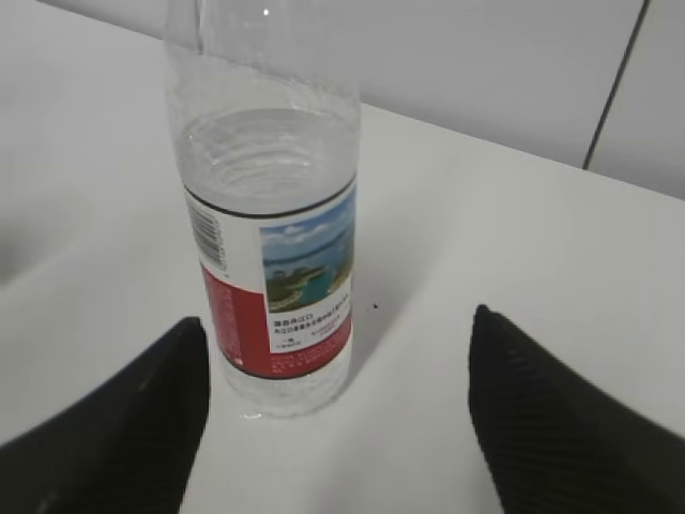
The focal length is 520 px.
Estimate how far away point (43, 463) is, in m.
0.07
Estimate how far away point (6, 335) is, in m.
0.26
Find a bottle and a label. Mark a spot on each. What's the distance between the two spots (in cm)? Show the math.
Bottle: at (250, 138), depth ≈ 15.8 cm
Label: at (276, 272), depth ≈ 17.4 cm
Gap in the image plane ≈ 4.2 cm
Depth gap = 17.4 − 15.8 = 1.6 cm
Total distance = √(gap in the image plane² + depth gap²) = √(4.2² + 1.6²) = 4.5 cm
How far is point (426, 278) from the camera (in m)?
0.31
